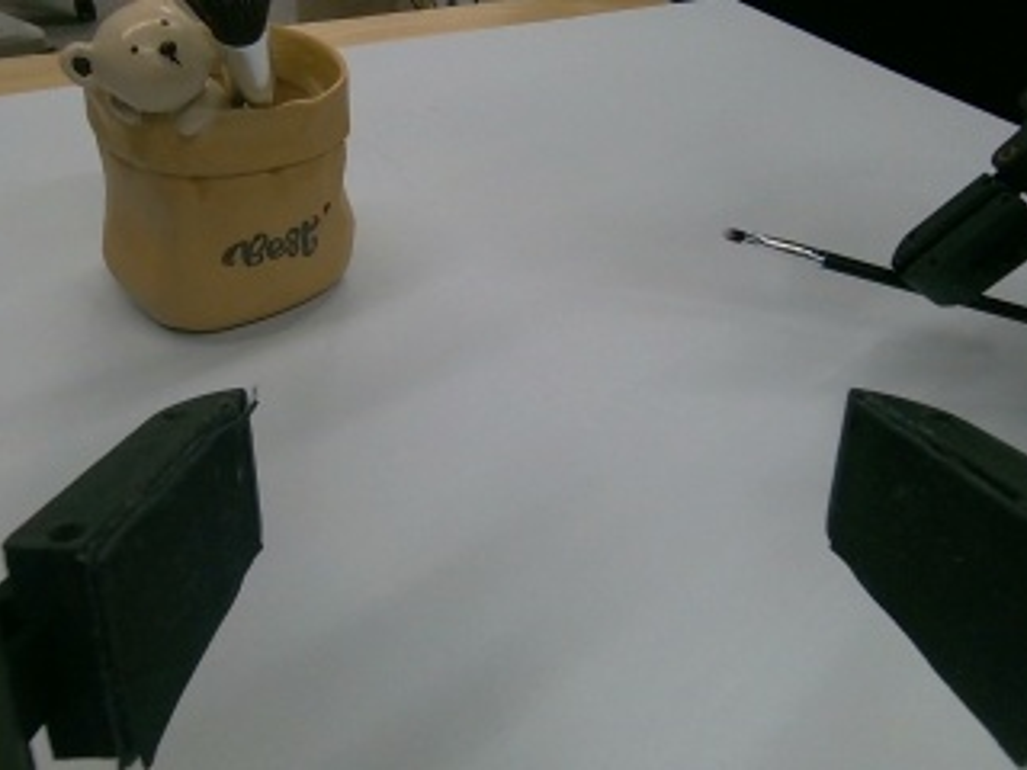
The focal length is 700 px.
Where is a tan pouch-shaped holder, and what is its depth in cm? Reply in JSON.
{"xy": [229, 216], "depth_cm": 21.1}
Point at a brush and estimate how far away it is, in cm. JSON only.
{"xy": [864, 271], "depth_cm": 24.7}
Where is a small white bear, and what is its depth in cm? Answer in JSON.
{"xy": [149, 59], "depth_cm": 16.9}
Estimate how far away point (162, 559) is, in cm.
7.1
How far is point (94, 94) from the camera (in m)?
0.187
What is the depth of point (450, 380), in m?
0.240
